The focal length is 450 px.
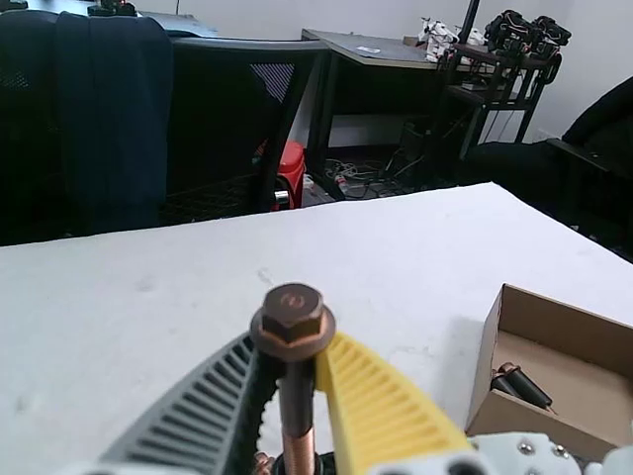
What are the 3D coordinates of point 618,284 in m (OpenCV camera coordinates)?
(0.460, 0.068, 0.684)

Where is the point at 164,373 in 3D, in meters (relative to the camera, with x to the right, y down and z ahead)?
(-0.144, 0.126, 0.422)

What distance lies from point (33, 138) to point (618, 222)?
1.672 metres

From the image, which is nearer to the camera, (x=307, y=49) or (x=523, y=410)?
(x=523, y=410)

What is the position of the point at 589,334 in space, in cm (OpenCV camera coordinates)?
(31.4, 11.0, 51.7)

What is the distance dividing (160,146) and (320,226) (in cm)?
27.5

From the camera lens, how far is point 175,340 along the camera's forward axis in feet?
1.505

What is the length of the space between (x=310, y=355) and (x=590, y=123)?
185.0 centimetres

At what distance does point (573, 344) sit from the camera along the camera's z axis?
532 millimetres

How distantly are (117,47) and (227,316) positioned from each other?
382 mm

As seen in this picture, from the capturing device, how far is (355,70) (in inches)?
94.91

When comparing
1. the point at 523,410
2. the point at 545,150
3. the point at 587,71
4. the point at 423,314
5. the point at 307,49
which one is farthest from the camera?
the point at 587,71

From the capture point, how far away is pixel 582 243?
0.781 m

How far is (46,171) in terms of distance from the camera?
0.690 metres

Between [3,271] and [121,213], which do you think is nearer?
[3,271]

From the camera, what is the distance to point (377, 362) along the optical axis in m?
0.106

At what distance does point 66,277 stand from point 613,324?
62.8 centimetres

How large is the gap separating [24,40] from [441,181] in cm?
209.1

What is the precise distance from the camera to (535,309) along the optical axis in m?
0.527

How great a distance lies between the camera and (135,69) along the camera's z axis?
1.991 feet

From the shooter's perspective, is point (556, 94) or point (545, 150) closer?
point (545, 150)

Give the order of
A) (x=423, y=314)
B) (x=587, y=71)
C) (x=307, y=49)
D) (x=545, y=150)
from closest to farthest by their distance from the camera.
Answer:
(x=423, y=314)
(x=307, y=49)
(x=545, y=150)
(x=587, y=71)

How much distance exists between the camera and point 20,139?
65.4 cm
